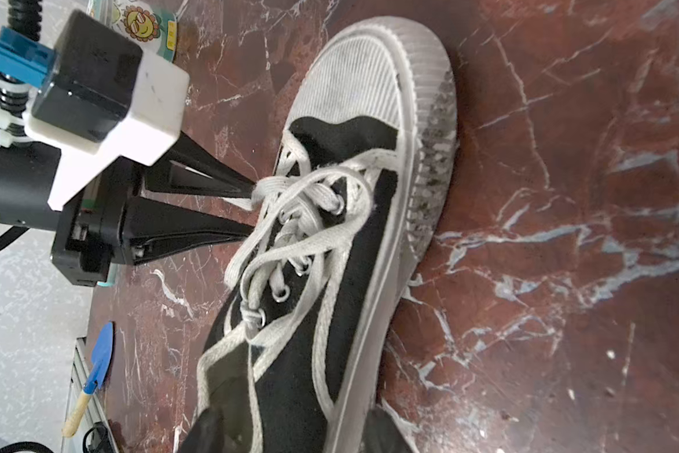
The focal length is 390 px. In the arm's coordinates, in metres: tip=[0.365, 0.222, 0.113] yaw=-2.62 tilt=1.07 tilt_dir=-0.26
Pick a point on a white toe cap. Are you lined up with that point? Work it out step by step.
White toe cap: at (360, 73)
Going straight down, the gripper lands at: (489, 368)
Error right in the picture ≈ -0.022 m
Error up in the picture ≈ 0.116 m
Picture right, in the arm's axes = (cos(yaw), sin(yaw)) = (cos(-2.62), sin(-2.62)) = (-0.867, -0.498)
Picture up, in the arm's axes = (-sin(yaw), cos(yaw)) = (0.498, -0.867)
Move = error right * picture right + error up * picture up = -0.022 * (-0.867, -0.498) + 0.116 * (0.498, -0.867) = (0.077, -0.090) m
New position = tip + move = (0.365, 0.222) + (0.077, -0.090) = (0.442, 0.132) m
Distance to move = sqrt(0.077^2 + (-0.090)^2) = 0.118 m
Lined up (within 0.02 m)? 0.118 >= 0.02, so no
